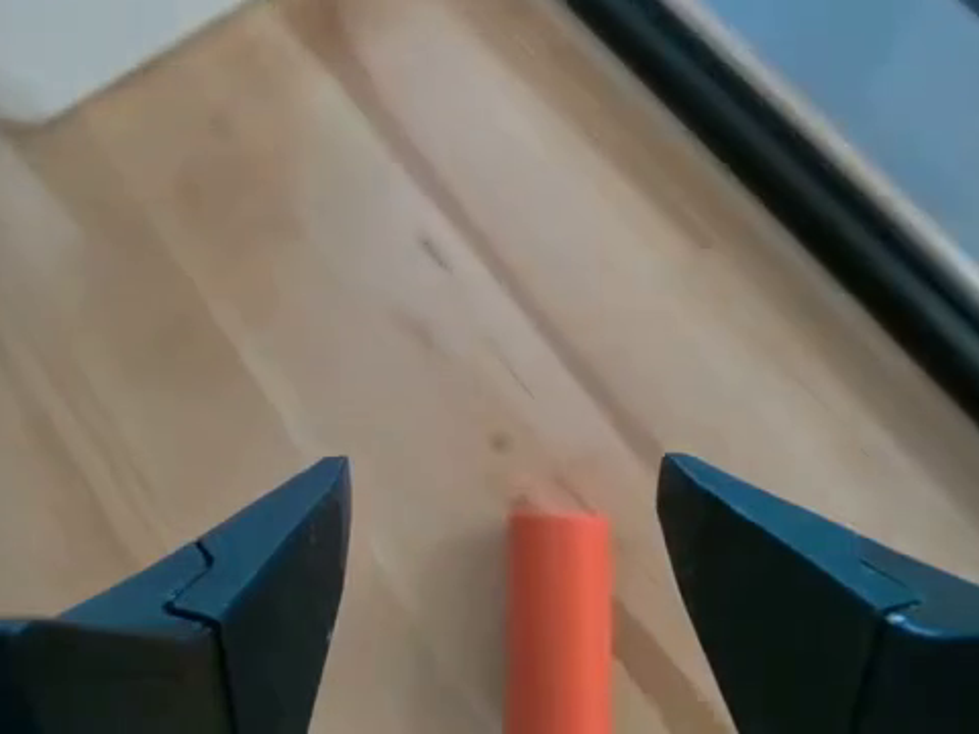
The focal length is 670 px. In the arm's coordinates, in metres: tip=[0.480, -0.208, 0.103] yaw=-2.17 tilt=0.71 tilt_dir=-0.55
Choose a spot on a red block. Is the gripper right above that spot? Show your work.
Red block: at (559, 614)
Spot straight below the gripper: (500, 538)
Gap right in the image ≈ 0.015 m
Gap up in the image ≈ -0.021 m
Image right, in the arm's axes = (cos(yaw), sin(yaw)) = (cos(-2.17), sin(-2.17)) = (-0.564, -0.826)
Image up, in the arm's axes = (-sin(yaw), cos(yaw)) = (0.826, -0.564)
Move = gap right × image right + gap up × image up = 0.015 × (-0.564, -0.826) + (-0.021) × (0.826, -0.564) = (-0.026, -0.001) m
Target = tip + move = (0.480, -0.208) + (-0.026, -0.001) = (0.454, -0.209) m
Distance to move = √((-0.026)² + (-0.001)²) = 0.026 m
Lined up (within 0.02 m)? 0.026 ≥ 0.02, so no
